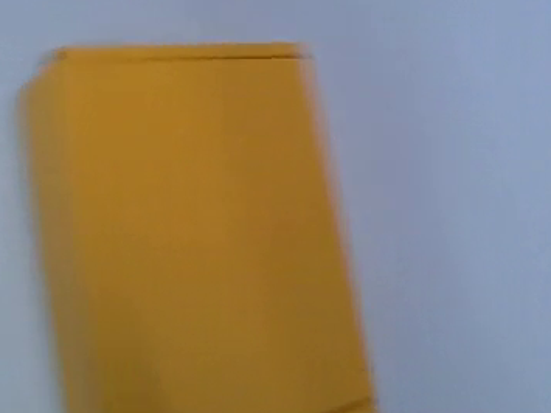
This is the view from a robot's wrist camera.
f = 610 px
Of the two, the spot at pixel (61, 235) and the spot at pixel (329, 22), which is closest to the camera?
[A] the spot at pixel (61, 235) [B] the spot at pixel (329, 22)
A
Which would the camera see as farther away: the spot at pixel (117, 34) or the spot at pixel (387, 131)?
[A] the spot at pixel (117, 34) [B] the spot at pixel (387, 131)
B
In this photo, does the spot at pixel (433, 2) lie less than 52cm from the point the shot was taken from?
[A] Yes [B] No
A
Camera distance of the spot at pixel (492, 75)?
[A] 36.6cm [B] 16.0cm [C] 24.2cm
A
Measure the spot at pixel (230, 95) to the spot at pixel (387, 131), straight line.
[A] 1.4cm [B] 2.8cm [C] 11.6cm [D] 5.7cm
C
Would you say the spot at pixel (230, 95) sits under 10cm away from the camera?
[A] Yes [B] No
B
